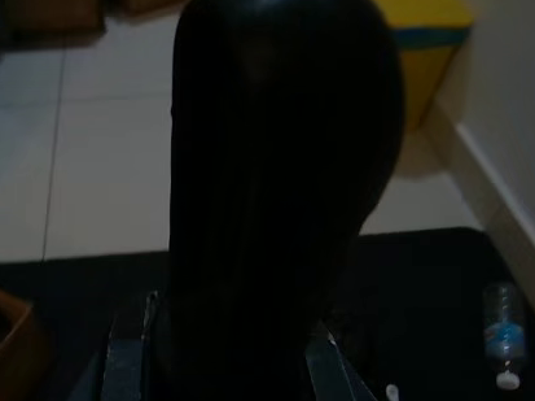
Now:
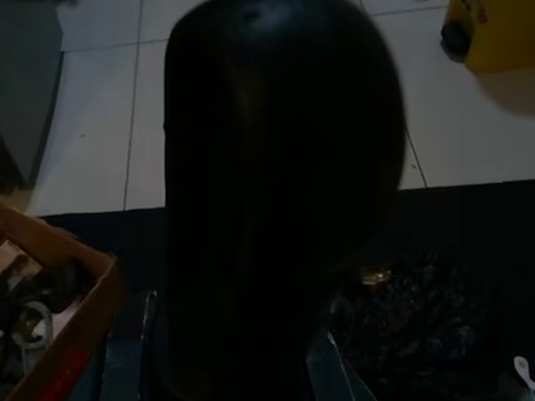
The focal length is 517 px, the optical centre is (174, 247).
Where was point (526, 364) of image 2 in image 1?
[396, 390]
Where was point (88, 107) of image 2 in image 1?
[10, 161]
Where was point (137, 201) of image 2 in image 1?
[57, 251]
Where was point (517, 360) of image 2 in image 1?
[389, 387]
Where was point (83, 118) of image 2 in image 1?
[4, 172]
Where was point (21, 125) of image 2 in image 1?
out of view
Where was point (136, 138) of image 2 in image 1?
[56, 191]
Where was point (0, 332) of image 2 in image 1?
out of view
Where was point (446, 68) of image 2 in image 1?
hidden
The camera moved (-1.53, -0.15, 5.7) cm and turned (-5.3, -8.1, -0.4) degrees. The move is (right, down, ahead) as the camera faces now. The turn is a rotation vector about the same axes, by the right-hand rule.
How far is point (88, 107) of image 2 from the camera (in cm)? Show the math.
In image 1: (10, 161)
Lens distortion: small
Without the rotation = (10, 161) rotated by (5.3, 8.1, 0.4) degrees = (86, 114)
Disparity in y = 114 − 107 = 7 px, too small to triangulate
Depth ≈ 93.2 cm
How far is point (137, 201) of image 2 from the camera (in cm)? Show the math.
In image 1: (57, 251)
Lens distortion: small
Without the rotation = (57, 251) rotated by (5.3, 8.1, 0.4) degrees = (132, 203)
Disparity in x = 132 − 137 = -5 px, too small to triangulate
Depth ≈ 79.7 cm
